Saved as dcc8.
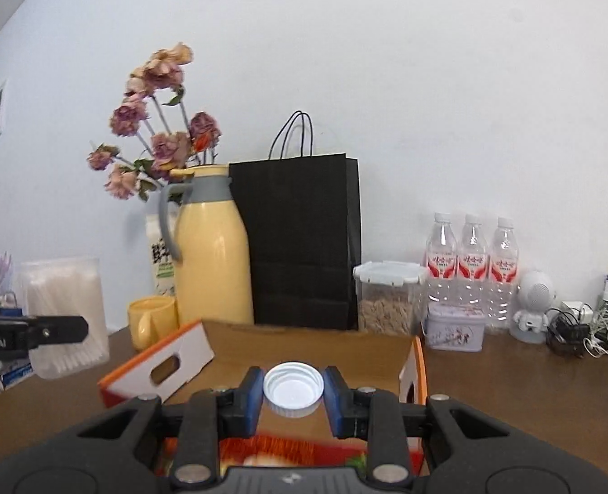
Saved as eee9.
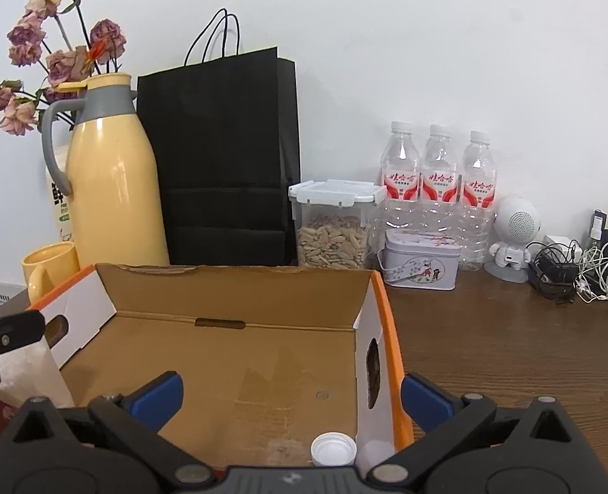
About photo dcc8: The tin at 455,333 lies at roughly 51.8 centimetres from the camera.
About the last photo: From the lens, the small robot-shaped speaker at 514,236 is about 46.6 centimetres away.
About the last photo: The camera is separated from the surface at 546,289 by 43.4 centimetres.
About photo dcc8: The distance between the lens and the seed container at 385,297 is 55.7 centimetres.
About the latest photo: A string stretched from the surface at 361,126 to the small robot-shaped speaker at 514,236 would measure 30.3 centimetres.
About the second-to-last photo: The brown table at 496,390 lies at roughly 38.7 centimetres from the camera.
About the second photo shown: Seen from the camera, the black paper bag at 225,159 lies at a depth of 47.2 centimetres.
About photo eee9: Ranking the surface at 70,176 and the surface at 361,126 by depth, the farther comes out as the surface at 361,126.
